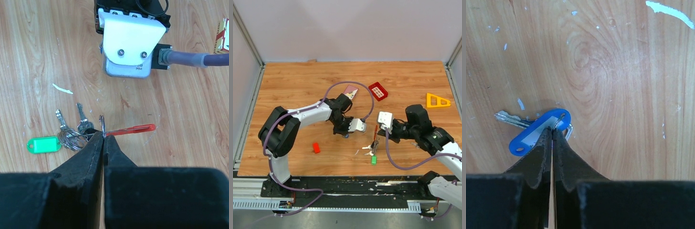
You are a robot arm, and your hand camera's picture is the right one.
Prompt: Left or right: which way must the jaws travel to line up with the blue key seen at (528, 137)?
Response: Left.

